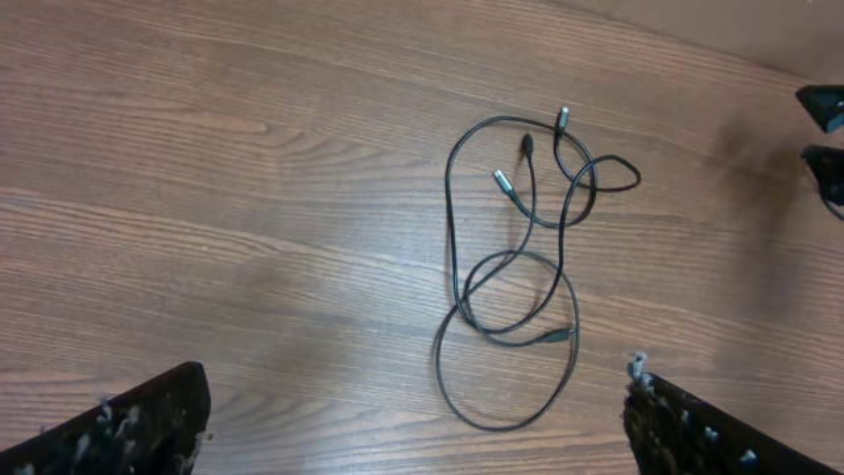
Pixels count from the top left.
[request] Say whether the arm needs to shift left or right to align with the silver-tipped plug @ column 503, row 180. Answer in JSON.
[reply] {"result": "right"}
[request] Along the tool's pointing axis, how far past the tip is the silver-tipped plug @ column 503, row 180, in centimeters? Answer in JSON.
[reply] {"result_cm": 42.7}
